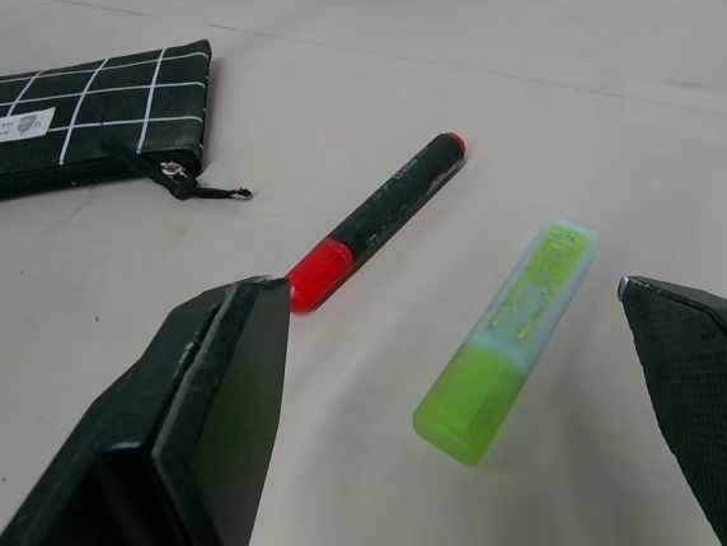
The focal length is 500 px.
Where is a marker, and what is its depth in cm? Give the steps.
Pixel: (376, 223)
Edge pixels: (358, 206), (389, 239)
Span in the image = √((389 - 358)² + (239 - 206)²) = 45 px
Actual span ≈ 1.9 cm
Depth = focal length · actual span / span in the image = 500 · 1.9 / 45 = 21.1 cm
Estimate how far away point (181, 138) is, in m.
0.265
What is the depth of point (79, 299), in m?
0.208
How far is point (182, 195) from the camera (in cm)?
24.9
